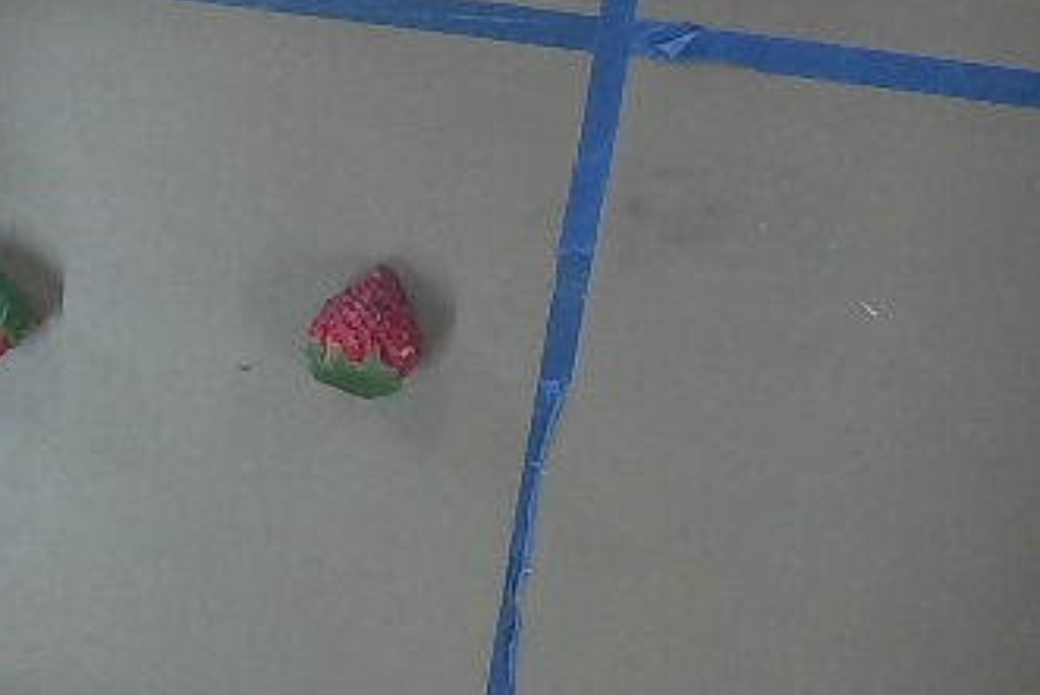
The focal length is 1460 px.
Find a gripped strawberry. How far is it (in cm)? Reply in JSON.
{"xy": [366, 328], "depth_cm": 39.9}
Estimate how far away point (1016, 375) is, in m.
0.429
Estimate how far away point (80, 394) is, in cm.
43.4
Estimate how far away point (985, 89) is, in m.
0.404
